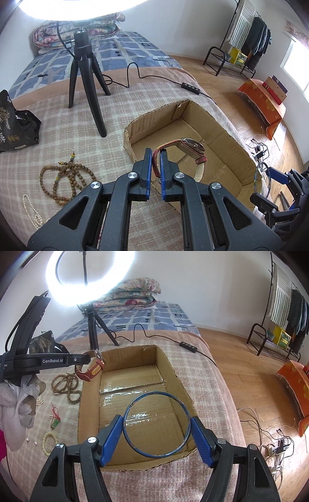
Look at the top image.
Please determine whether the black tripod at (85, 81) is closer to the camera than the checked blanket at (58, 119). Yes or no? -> yes
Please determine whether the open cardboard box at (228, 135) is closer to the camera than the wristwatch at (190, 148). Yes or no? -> no
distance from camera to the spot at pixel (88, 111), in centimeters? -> 25.3 centimeters
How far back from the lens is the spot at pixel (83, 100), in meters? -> 0.273 meters
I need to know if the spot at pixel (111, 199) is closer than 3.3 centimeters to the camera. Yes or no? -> no
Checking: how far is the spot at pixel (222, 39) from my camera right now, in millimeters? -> 1481 millimeters
